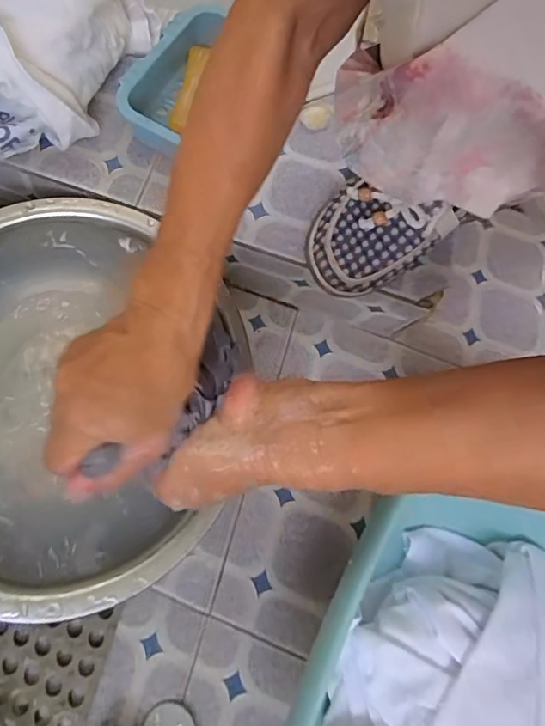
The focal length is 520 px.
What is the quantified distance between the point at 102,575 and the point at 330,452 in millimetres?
211

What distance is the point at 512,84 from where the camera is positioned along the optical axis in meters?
0.15

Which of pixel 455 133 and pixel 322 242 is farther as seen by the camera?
pixel 322 242

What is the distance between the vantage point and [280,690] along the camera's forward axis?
0.54 metres

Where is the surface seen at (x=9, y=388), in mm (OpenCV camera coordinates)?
(-230, 19, 443)

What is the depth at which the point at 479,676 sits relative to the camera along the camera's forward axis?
52.4 cm

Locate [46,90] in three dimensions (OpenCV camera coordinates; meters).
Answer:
(-0.193, -0.235, 0.380)

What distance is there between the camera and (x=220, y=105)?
11.63 inches

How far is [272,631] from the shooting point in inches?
21.56

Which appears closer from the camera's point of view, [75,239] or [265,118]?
[265,118]

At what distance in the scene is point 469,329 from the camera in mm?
646

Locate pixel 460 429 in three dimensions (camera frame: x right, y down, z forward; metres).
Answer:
(0.093, 0.025, 0.320)

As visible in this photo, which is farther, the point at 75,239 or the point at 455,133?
the point at 75,239

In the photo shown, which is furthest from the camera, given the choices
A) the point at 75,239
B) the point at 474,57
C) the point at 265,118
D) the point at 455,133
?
the point at 75,239

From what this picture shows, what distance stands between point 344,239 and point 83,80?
0.29 m

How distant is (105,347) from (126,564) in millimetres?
192

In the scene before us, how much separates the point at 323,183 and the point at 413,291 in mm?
131

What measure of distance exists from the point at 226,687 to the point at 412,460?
0.32 meters

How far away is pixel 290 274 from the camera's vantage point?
0.53 meters

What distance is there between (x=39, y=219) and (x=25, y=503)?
244 millimetres

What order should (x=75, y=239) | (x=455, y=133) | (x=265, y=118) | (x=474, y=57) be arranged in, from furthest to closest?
(x=75, y=239)
(x=265, y=118)
(x=455, y=133)
(x=474, y=57)

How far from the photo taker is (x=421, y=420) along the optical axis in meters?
0.33

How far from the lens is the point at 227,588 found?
542 millimetres
